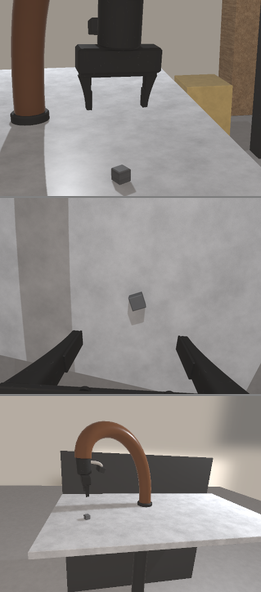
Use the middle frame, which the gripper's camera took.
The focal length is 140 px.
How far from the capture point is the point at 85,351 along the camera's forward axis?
0.26 meters

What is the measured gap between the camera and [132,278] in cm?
22.4

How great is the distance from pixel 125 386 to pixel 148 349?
4.647 feet

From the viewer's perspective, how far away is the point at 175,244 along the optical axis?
0.21m

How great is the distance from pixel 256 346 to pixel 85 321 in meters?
0.30

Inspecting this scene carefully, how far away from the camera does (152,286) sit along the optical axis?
22.5 centimetres

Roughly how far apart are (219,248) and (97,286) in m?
0.20

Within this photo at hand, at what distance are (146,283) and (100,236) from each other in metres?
0.10

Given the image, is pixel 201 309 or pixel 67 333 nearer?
pixel 201 309

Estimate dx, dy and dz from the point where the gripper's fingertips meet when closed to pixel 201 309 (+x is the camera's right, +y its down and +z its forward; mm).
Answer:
(119, -14, 116)

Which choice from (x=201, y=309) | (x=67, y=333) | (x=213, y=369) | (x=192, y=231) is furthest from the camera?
(x=67, y=333)

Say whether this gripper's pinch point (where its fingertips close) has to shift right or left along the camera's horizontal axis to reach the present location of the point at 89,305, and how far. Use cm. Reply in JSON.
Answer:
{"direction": "left", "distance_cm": 7.2}

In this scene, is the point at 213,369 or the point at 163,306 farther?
the point at 163,306

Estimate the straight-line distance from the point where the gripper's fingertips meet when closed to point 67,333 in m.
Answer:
0.19

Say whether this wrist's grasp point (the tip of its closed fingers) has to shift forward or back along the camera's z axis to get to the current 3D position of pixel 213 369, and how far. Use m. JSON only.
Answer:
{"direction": "back", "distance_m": 0.036}

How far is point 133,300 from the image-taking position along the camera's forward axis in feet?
0.69

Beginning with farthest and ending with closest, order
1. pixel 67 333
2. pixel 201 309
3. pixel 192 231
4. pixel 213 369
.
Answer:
pixel 67 333
pixel 201 309
pixel 192 231
pixel 213 369

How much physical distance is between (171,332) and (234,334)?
10.6 cm

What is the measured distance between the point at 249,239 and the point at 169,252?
115 mm

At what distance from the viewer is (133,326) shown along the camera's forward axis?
24.4 centimetres

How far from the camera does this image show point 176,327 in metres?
0.24

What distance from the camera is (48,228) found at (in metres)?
0.21

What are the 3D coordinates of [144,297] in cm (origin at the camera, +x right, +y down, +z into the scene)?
(2.4, 0.3, 23.1)

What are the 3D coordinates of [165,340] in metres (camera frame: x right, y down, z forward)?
(0.063, 0.081, 0.247)

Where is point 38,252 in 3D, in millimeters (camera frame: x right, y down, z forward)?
(-150, -72, 224)

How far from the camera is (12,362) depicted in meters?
1.42
